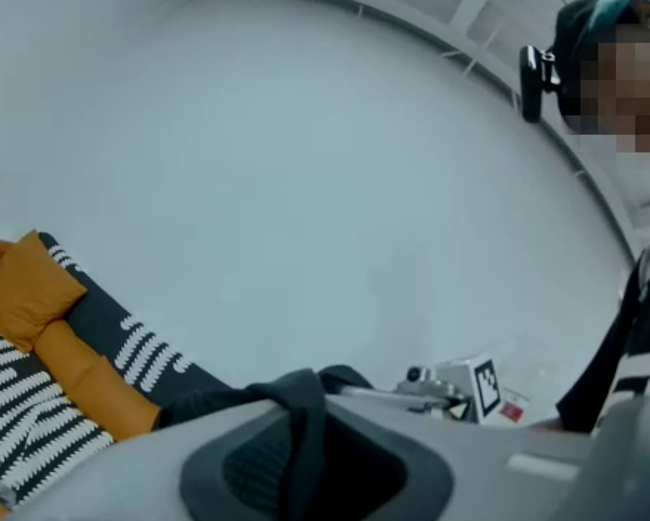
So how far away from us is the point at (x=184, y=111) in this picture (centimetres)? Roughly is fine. Roughly 79 centimetres.
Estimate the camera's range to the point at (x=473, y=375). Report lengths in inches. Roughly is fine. Roughly 7 inches.
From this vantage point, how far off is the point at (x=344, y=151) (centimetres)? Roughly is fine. Roughly 85 centimetres.
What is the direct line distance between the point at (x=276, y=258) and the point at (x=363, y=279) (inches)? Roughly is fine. Roughly 12 inches.
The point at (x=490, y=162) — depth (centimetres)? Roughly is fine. Roughly 99 centimetres.
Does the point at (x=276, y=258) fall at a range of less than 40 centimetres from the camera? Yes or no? No.
